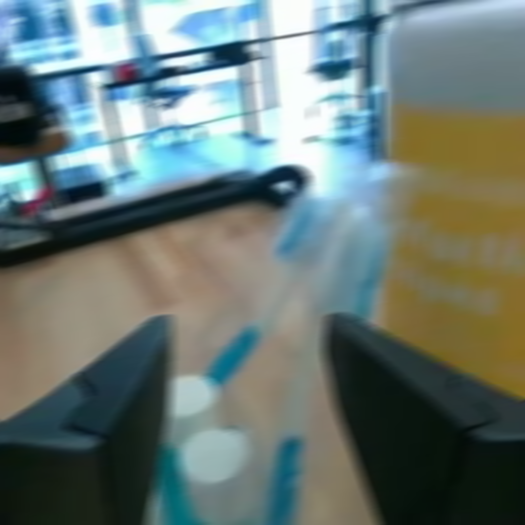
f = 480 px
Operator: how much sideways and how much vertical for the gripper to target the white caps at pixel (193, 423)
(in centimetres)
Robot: 1.8 centimetres to the left, 5.6 centimetres down.
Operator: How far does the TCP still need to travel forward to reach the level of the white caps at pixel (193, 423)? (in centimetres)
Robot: About 3.9 centimetres.
